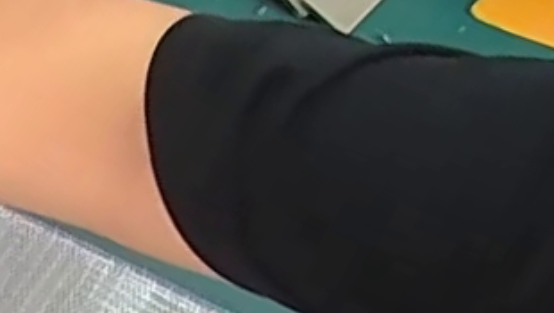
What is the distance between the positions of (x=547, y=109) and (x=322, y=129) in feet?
0.232

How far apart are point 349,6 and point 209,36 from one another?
36.3 centimetres

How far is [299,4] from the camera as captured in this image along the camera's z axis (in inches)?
27.77

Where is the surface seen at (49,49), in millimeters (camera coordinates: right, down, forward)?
(-82, -39, 361)

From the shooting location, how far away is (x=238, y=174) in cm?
33.9

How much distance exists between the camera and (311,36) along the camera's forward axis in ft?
1.175

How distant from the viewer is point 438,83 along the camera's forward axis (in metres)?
0.326

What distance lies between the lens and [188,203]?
347 mm

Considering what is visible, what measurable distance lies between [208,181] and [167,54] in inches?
1.97

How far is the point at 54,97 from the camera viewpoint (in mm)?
357

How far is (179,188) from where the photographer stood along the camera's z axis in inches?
13.61

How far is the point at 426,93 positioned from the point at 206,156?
7.6 centimetres

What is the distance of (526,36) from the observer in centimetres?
70.3

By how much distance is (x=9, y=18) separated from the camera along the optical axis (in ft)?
1.203

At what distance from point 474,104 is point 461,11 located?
1.348 feet

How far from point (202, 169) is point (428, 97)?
7.9 centimetres

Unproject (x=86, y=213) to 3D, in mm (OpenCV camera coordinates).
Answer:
(-72, 22, 378)

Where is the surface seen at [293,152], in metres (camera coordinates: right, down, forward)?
(0.006, -0.001, 0.331)
